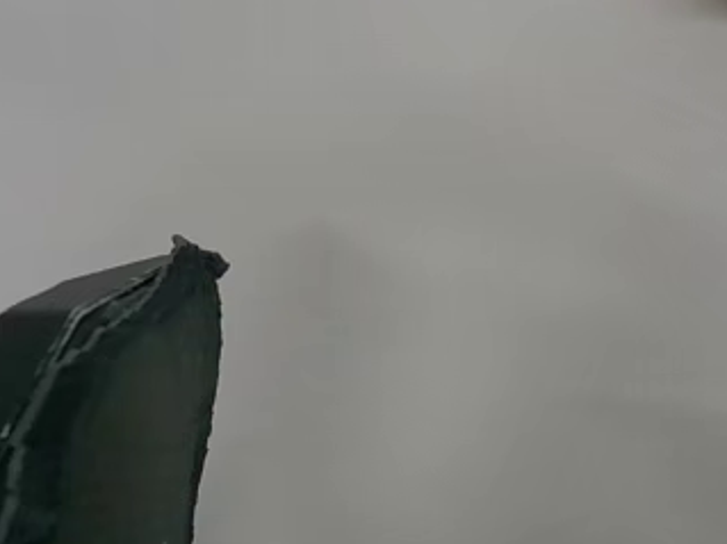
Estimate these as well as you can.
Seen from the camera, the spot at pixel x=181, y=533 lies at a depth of 8.4 cm.
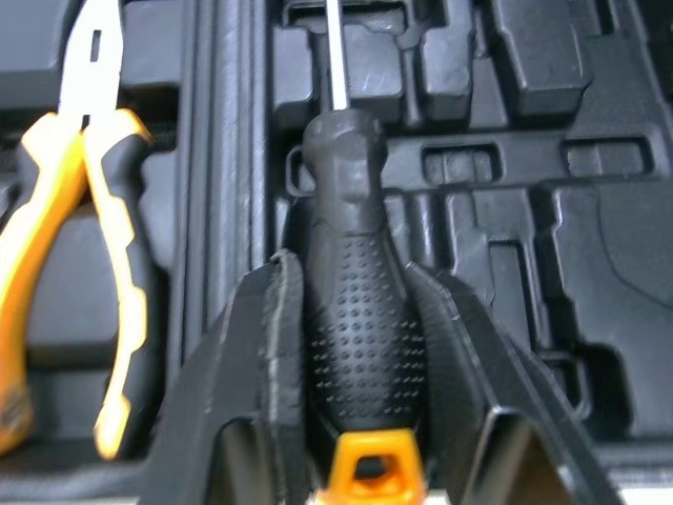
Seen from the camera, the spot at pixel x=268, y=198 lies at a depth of 11.8 cm.
